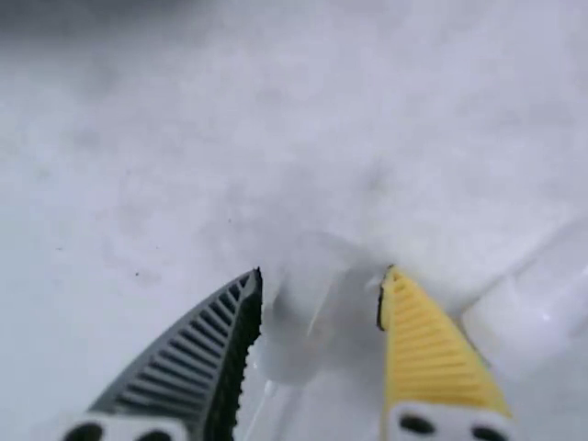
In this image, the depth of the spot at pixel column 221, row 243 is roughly 137 mm.
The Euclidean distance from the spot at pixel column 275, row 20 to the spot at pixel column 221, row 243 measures 69 mm.
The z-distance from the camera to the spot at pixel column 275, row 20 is 105 mm.
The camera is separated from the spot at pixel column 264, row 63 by 110 mm.
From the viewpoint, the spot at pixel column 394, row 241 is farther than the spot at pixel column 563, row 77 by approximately 26 mm.
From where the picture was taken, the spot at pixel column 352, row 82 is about 107 mm away.
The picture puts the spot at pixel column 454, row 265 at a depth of 121 mm.
